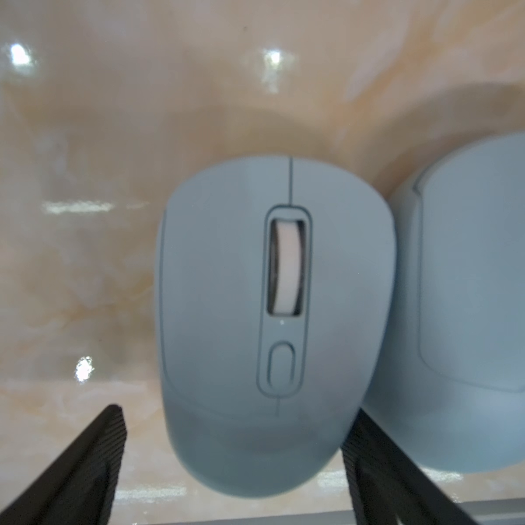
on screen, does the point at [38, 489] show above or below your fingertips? below
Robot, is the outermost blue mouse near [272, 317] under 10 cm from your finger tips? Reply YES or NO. YES
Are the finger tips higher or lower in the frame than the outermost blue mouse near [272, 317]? lower
